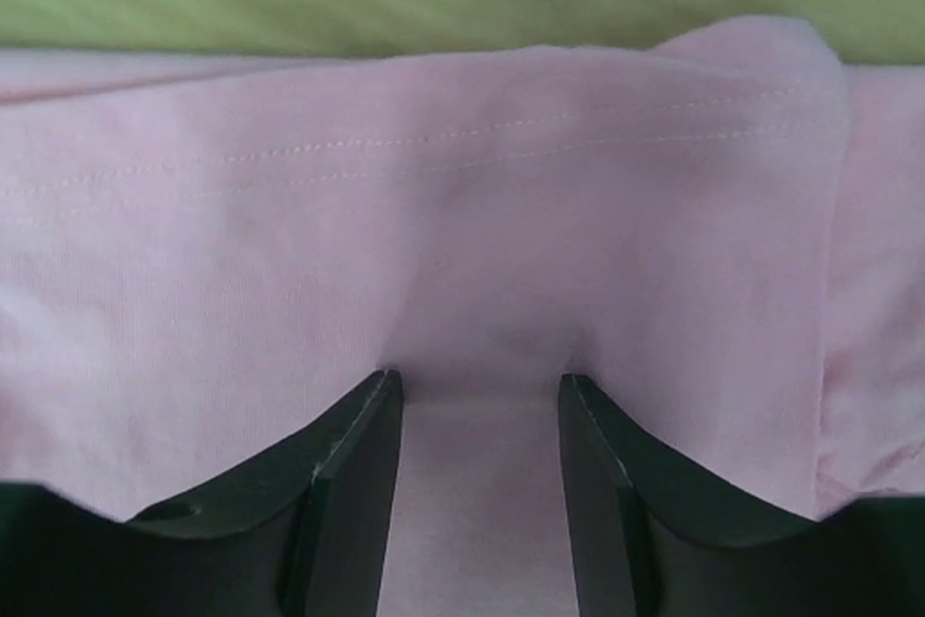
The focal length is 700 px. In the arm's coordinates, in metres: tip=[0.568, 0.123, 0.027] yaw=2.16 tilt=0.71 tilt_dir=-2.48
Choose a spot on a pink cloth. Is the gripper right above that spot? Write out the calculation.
Pink cloth: at (791, 247)
Spot straight below the gripper: (476, 388)
Gap right in the image ≈ 0.062 m
Gap up in the image ≈ 0.031 m
Image right, in the arm's axes = (cos(yaw), sin(yaw)) = (cos(2.16), sin(2.16)) = (-0.556, 0.831)
Image up, in the arm's axes = (-sin(yaw), cos(yaw)) = (-0.831, -0.556)
Move = gap right × image right + gap up × image up = 0.062 × (-0.556, 0.831) + 0.031 × (-0.831, -0.556) = (-0.060, 0.034) m
New position = tip + move = (0.568, 0.123) + (-0.060, 0.034) = (0.508, 0.157) m
Distance to move = √((-0.060)² + 0.034²) = 0.069 m
Lined up (within 0.02 m)? 0.069 ≥ 0.02, so no
